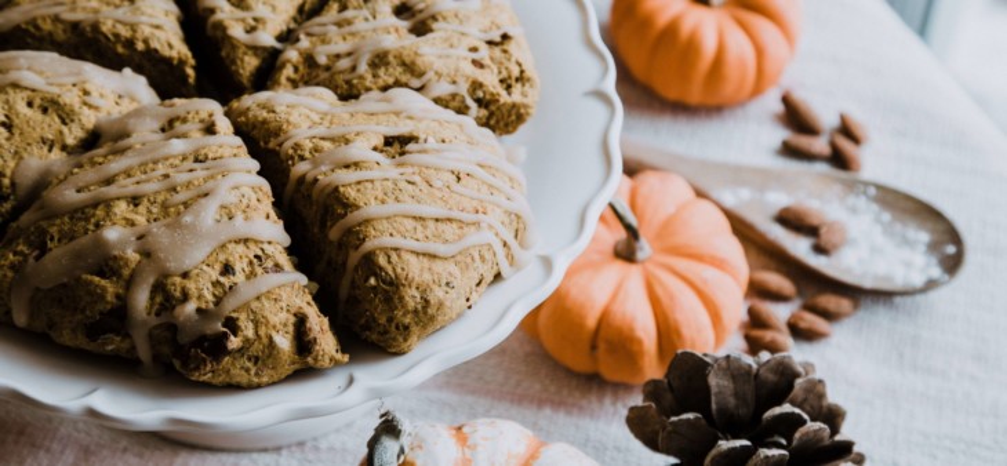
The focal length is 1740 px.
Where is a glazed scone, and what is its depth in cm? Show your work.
Position in the image: (391, 203)
Edge pixels: (247, 95), (487, 283)
Size in pixels = sqrt((487 - 247)^2 + (283 - 95)^2) = 305 px
True size: about 8.9 cm
Depth = focal length * true size / size in pixels = 1740 * 8.9 / 305 = 50.8 cm
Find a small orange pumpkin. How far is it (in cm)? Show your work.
Position in the image: (646, 284)
Edge pixels: (563, 364), (720, 213)
Size in pixels = sqrt((720 - 563)^2 + (364 - 213)^2) = 218 px
True size: about 7.6 cm
Depth = focal length * true size / size in pixels = 1740 * 7.6 / 218 = 60.7 cm
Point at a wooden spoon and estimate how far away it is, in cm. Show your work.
Position in the image: (862, 207)
Edge pixels: (622, 152), (959, 265)
Size in pixels = sqrt((959 - 622)^2 + (265 - 152)^2) = 355 px
True size: about 13.3 cm
Depth = focal length * true size / size in pixels = 1740 * 13.3 / 355 = 65.2 cm
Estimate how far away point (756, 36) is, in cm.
69.8
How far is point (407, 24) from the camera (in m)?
0.556
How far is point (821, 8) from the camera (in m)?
0.763
